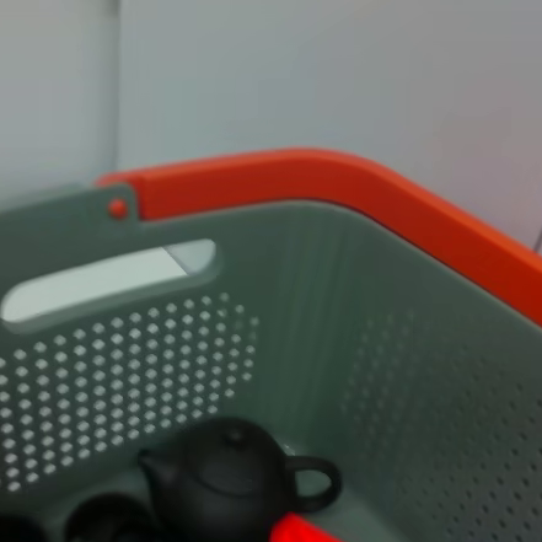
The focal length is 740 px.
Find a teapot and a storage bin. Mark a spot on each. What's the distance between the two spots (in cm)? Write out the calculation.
Teapot: pixel (223, 484), depth ≈ 37.9 cm
Storage bin: pixel (359, 318), depth ≈ 39.2 cm
Gap across the image ≈ 11.1 cm
Depth gap = 39.2 - 37.9 = 1.3 cm
Straight-line distance = √(gap across the image² + depth gap²) = √(11.1² + 1.3²) = 11.2 cm
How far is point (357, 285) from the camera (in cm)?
38.5
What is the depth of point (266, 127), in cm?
49.2
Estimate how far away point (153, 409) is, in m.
0.417
